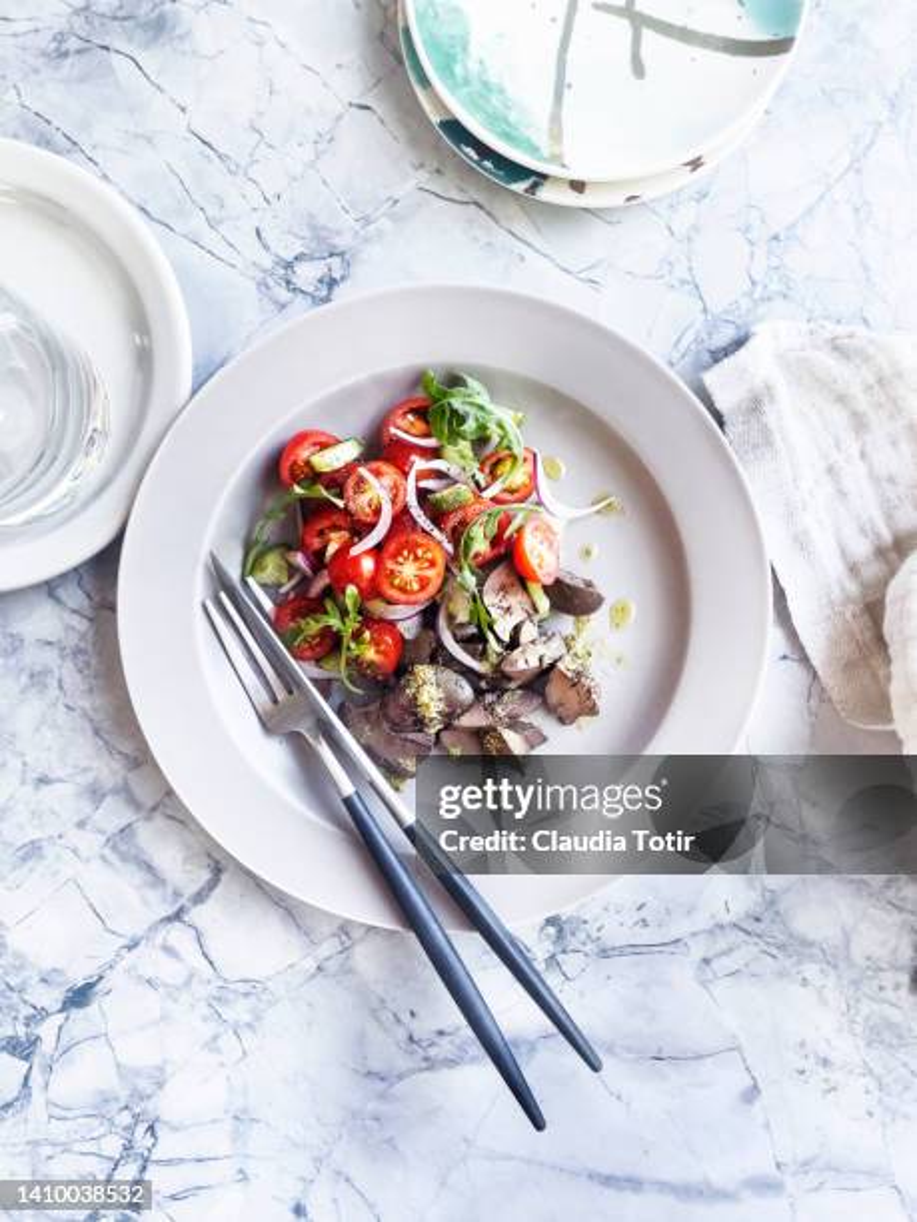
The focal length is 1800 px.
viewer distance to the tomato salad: 60.0 centimetres
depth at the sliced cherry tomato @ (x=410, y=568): 59.8 centimetres
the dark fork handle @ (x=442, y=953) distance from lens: 59.8 centimetres
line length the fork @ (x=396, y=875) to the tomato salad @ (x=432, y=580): 9.9 centimetres
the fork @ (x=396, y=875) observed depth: 59.8 centimetres
